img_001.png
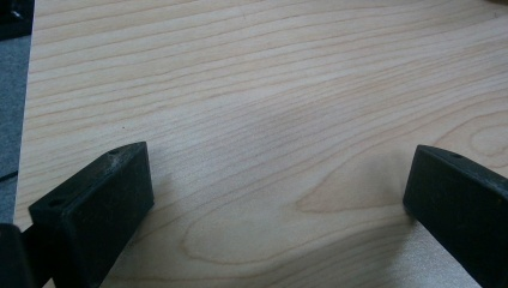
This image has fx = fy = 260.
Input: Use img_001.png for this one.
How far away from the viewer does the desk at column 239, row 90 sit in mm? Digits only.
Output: 119
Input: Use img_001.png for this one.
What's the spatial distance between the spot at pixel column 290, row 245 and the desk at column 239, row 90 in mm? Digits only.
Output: 69
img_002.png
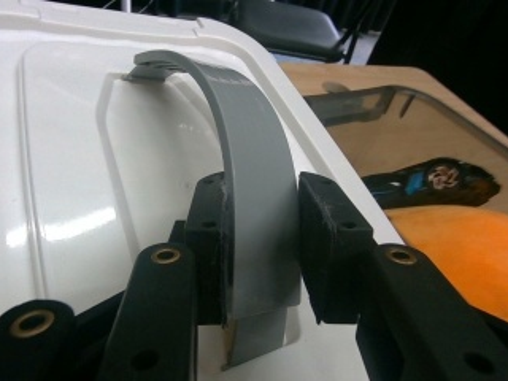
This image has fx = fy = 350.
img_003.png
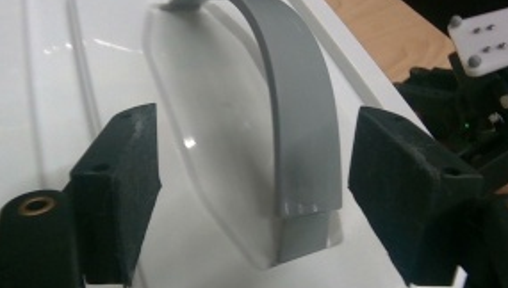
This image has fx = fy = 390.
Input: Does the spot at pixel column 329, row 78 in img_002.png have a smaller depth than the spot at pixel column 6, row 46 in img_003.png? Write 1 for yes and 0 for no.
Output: 0
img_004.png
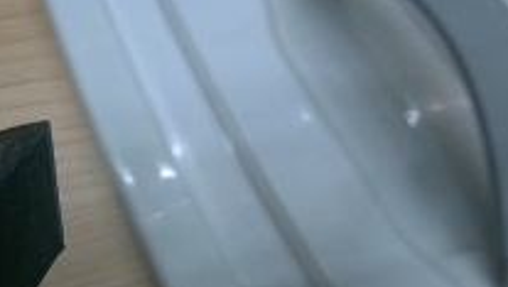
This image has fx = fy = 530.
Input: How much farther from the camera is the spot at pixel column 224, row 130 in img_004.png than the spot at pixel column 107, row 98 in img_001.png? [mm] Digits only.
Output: 52
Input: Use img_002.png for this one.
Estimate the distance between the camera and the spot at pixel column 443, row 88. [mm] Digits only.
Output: 644
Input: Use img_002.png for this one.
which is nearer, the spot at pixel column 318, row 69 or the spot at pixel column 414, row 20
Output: spot at pixel column 318, row 69
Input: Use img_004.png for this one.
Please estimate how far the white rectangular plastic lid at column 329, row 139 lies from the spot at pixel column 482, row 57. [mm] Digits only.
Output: 56
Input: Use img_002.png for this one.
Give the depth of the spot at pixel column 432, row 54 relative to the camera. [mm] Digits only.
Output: 1238
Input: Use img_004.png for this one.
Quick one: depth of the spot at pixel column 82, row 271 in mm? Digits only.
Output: 151
